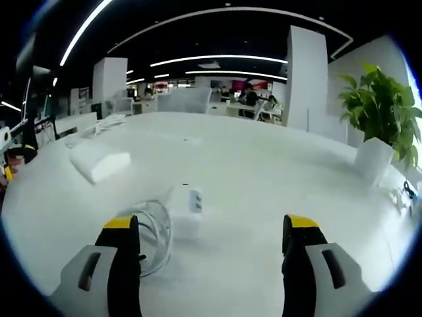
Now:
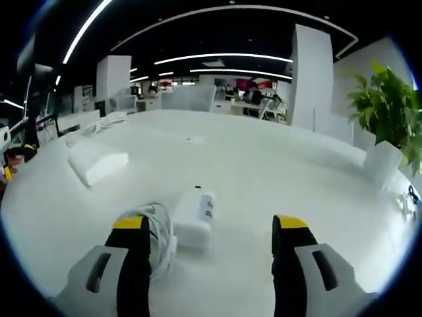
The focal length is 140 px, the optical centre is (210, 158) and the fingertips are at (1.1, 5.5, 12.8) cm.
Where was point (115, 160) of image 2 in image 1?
[117, 160]
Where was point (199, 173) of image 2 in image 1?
[196, 172]
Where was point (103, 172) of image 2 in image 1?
[107, 171]
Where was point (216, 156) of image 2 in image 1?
[212, 155]
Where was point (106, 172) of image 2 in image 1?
[109, 171]
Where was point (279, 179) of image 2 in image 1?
[272, 177]
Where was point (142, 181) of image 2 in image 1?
[144, 179]
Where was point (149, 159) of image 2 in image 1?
[149, 159]
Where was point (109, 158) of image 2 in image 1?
[112, 158]
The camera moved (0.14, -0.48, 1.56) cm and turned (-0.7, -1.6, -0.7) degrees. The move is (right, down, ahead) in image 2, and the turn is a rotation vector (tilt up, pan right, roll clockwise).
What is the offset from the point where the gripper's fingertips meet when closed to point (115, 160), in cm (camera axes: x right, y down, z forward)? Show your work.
In image 1: (117, 160)
Lens distortion: too large to triangulate
Depth ≈ 19.5 cm
Right of the camera ≈ -16.1 cm
Down from the camera ≈ 0.4 cm
Offset = (right, down, depth) - fingertips = (-16.1, 0.4, 19.5) - (1.1, 5.5, 12.8) = (-17.2, -5.1, 6.7) cm
If I closed now, would that point be between the fingertips? no
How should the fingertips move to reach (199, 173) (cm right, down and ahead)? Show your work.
In image 1: (196, 172)
Lens distortion: small
Without the rotation = (196, 172) rotated by (0.7, 1.6, 0.7) degrees = (200, 170)
Disparity in y = 170 - 173 = -3 px, too small to triangulate
Depth ≈ 21.8 cm
Right of the camera = (x - centre x) * depth / focal length = (199 - 210) * 21.8 / 140 = -1.7 cm
Down from the camera = (y - centre y) * depth / focal length = (173 - 158) * 21.8 / 140 = 2.3 cm
Offset = (right, down, depth) - fingertips = (-1.7, 2.3, 21.8) - (1.1, 5.5, 12.8) = (-2.8, -3.2, 9.0) cm
If I closed now, would that point be between the fingertips? no
